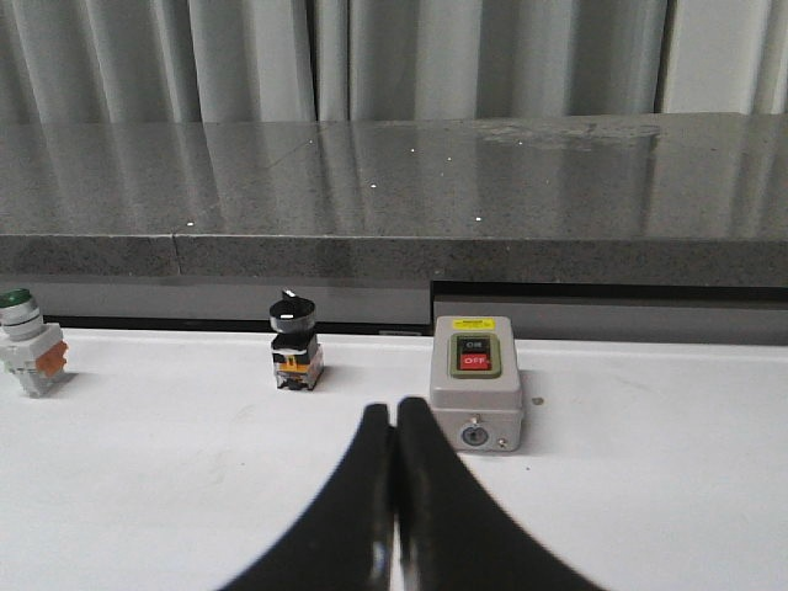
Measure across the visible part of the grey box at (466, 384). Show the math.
Real size ≈ 5.6 cm
Edges: (430, 384), (521, 384)
Apparent size = 521 − 430 = 91 px
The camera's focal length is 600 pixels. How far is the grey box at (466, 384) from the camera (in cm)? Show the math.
Depth = focal length × real size / apparent size = 600 × 5.6 / 91 = 36.9 cm
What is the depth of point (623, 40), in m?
1.02
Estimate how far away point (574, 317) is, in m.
0.52
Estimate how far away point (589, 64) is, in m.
1.04
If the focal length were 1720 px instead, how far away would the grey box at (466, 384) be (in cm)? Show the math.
Depth = focal length × real size / apparent size = 1720 × 5.6 / 91 = 105.8 cm
